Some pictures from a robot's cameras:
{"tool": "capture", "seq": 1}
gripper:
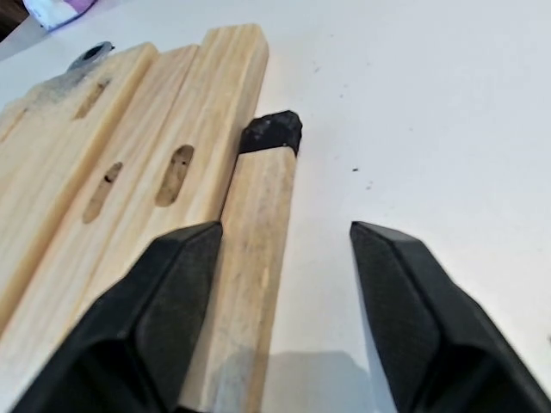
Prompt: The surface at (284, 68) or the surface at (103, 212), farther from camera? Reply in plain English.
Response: The surface at (284, 68) sits farther back.

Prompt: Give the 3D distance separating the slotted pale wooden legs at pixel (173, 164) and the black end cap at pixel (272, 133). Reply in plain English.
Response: Straight line: 4.7cm.

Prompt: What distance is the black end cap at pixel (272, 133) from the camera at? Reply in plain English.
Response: Around 12.2cm.

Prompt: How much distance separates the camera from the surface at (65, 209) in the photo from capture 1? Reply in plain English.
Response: The camera is 12.4cm from the surface at (65, 209) in the photo from capture 1.

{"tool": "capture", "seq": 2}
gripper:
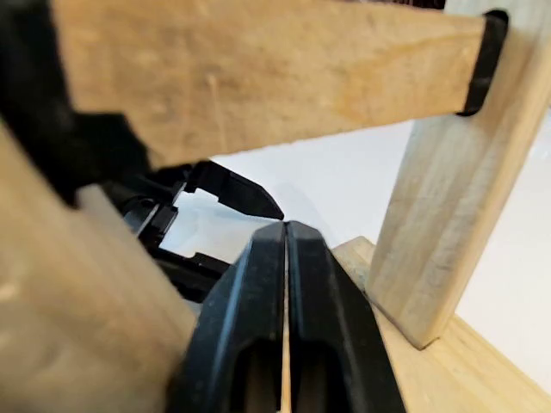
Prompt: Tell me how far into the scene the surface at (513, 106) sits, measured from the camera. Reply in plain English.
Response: Close to 7.1cm.

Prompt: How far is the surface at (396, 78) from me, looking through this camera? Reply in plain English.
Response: About 6.5cm from the camera.

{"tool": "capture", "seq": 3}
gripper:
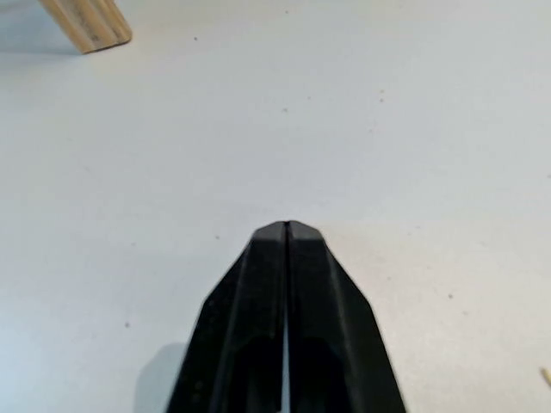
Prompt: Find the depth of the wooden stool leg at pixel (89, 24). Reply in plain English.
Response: 19.4cm from the camera.

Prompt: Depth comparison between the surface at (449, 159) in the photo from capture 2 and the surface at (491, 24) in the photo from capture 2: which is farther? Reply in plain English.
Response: It's the surface at (449, 159) in the photo from capture 2.

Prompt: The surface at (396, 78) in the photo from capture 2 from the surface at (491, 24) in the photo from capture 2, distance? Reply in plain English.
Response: Estimated: 3.1cm.

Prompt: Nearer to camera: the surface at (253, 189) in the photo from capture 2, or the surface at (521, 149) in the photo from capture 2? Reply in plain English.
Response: The surface at (521, 149) in the photo from capture 2 is nearer.

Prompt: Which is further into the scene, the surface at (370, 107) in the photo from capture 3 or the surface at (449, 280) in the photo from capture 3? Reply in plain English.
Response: That's the surface at (370, 107) in the photo from capture 3.

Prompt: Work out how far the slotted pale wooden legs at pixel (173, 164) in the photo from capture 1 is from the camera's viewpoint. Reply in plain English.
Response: I'd estimate 11.8cm.

